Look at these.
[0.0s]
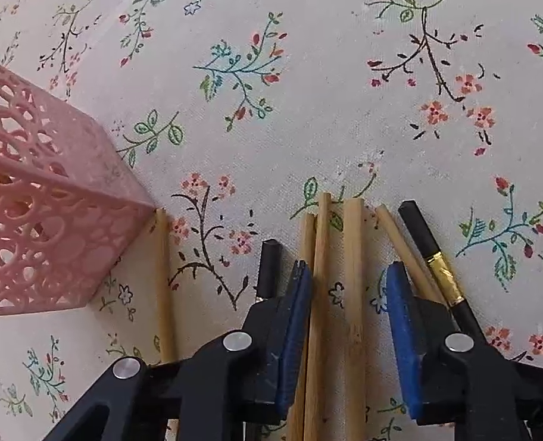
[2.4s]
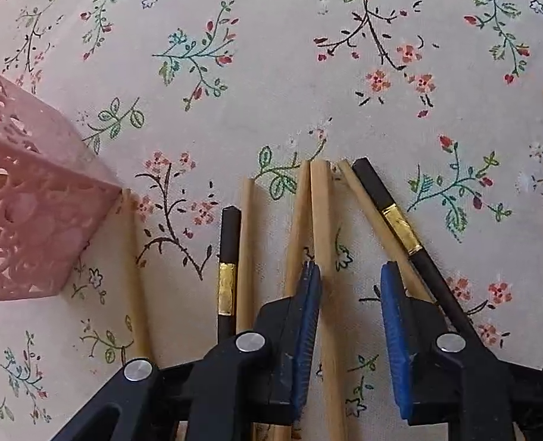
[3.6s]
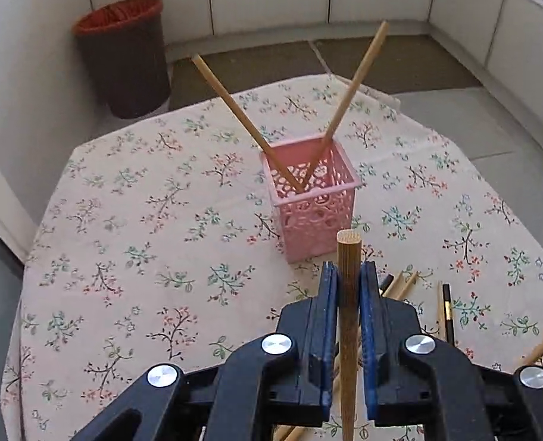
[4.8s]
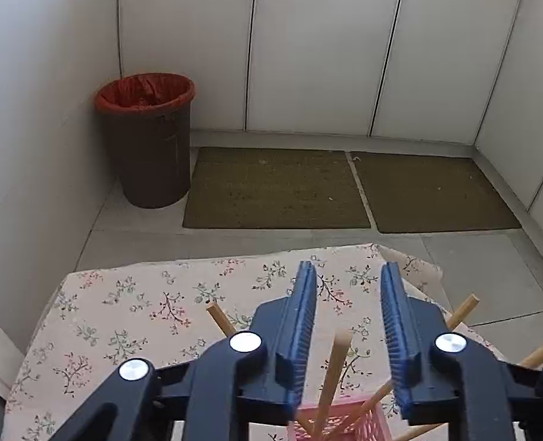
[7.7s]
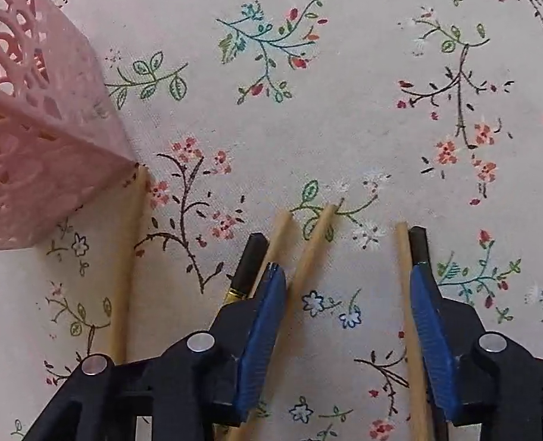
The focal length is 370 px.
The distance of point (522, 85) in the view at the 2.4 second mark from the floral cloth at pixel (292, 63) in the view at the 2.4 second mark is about 10.6 cm.
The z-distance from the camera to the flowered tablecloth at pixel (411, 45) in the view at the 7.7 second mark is 13.2 cm.
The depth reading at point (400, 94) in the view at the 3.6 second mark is 98.4 cm.
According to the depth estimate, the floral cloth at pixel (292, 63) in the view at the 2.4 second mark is 14.8 cm from the camera.
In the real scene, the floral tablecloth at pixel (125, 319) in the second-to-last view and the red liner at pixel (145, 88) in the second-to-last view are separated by 72.4 cm, point to point.
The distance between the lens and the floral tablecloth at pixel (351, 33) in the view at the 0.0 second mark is 14.0 cm.
